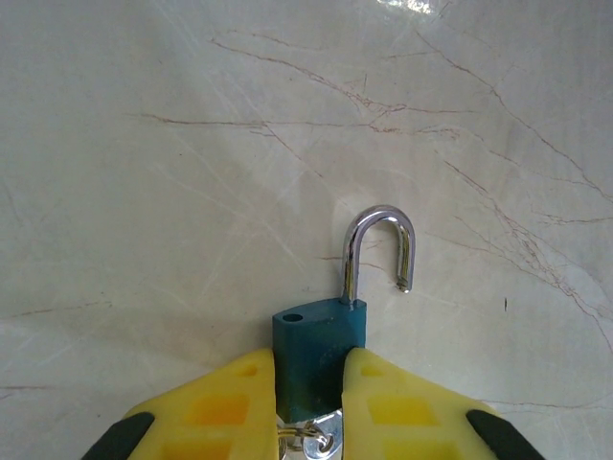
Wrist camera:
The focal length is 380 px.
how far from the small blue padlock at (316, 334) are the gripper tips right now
1.2 centimetres
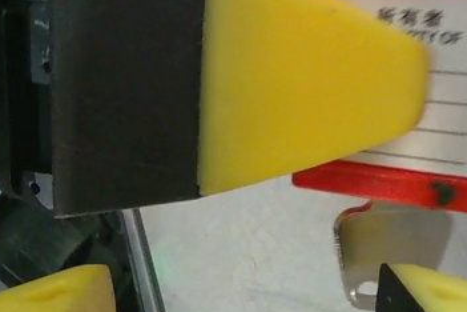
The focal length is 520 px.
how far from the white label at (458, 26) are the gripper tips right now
5.8 centimetres
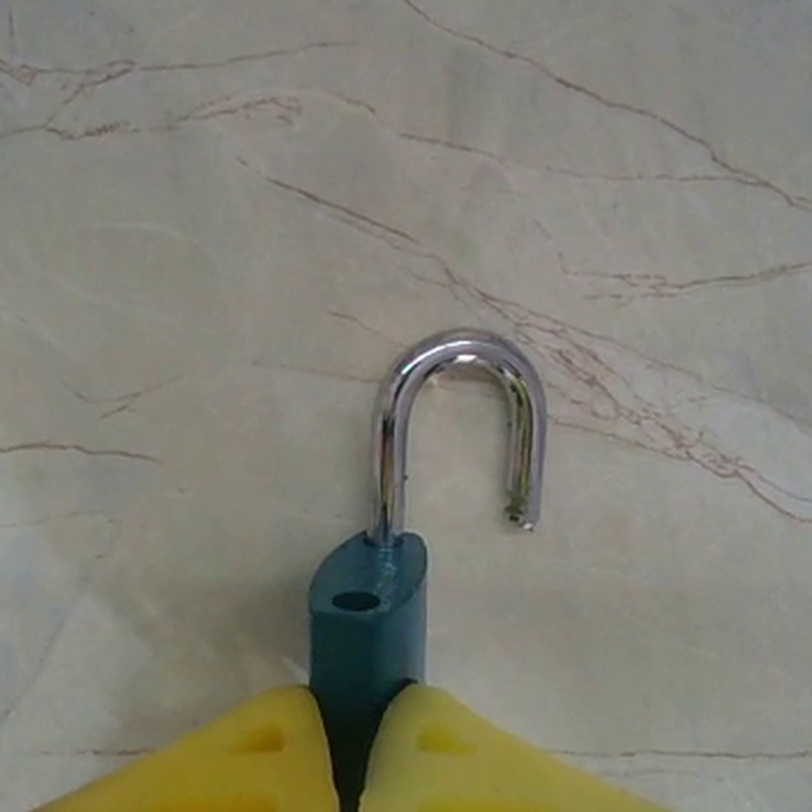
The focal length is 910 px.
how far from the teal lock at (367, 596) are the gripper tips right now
1.5 centimetres
